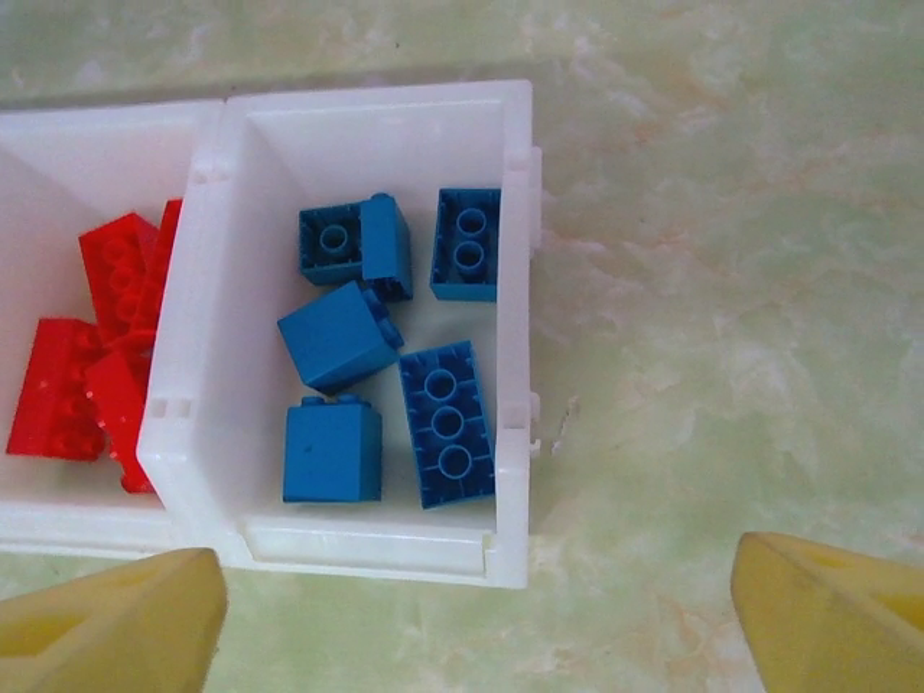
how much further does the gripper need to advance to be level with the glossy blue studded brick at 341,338 14.6 centimetres or so.
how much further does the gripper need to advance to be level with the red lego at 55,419 14.3 centimetres or so.
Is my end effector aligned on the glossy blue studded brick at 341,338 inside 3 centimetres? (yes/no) No
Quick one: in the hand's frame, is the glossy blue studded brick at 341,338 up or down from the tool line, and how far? The gripper should go 2.3 centimetres down.
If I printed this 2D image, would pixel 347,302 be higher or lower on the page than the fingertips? Pixel 347,302 is higher in the 2D image.
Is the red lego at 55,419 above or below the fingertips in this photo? The red lego at 55,419 appears above the fingertips in the photo.
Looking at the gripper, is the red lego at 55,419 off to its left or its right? It's left for the red lego at 55,419.
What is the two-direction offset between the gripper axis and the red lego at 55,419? It's 18.5 centimetres left and 6.1 centimetres down.
